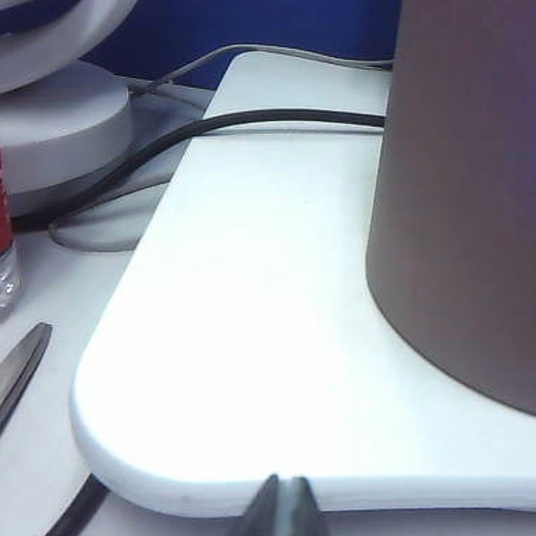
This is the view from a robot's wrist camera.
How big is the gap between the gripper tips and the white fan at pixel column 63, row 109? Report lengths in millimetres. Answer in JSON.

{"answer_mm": 374}

